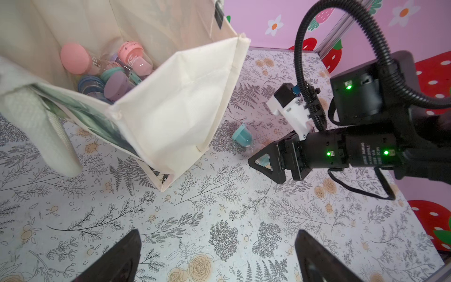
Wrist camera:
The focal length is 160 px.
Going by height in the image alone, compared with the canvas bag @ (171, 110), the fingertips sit lower.
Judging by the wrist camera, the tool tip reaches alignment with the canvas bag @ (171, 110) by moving up.
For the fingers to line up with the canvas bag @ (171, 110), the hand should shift 4.3 cm to the left.
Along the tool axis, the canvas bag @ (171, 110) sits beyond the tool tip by 7.5 cm.
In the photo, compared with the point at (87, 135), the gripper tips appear lower.
